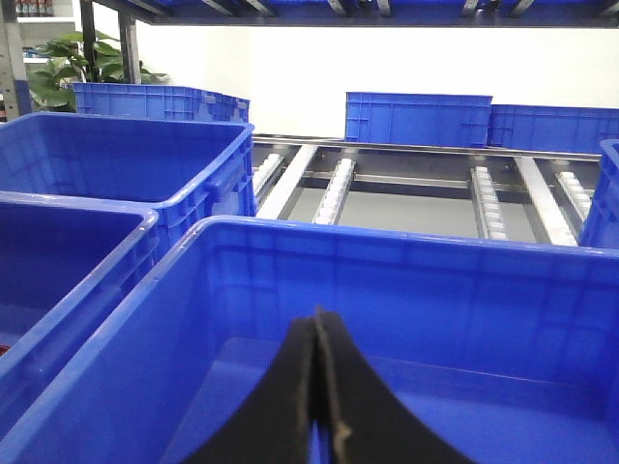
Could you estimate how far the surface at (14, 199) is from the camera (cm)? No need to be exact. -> 55 cm
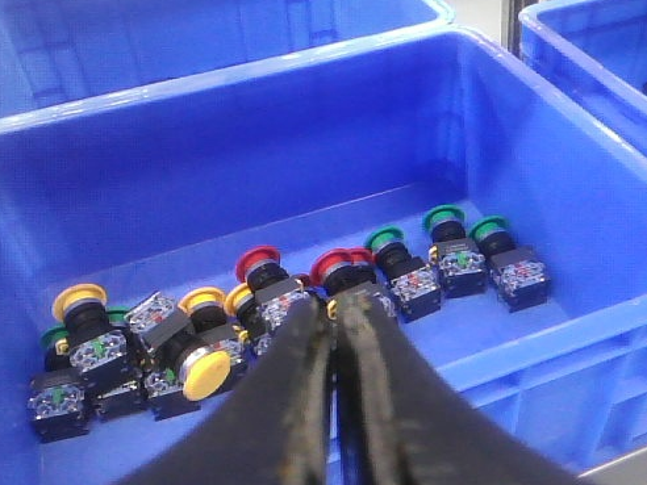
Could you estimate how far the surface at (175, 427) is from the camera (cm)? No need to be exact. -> 47 cm
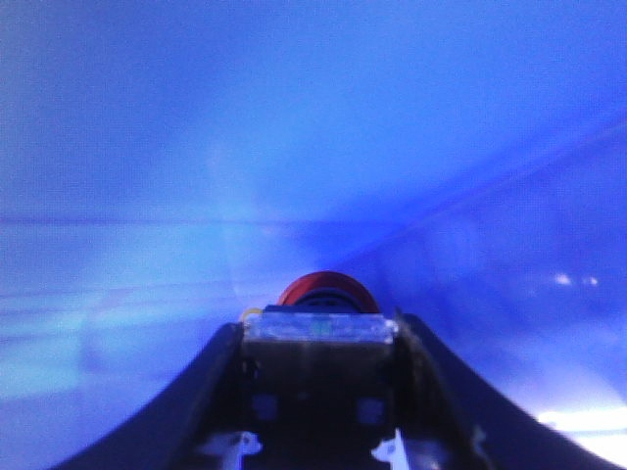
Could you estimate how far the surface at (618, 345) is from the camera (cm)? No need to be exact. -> 11 cm
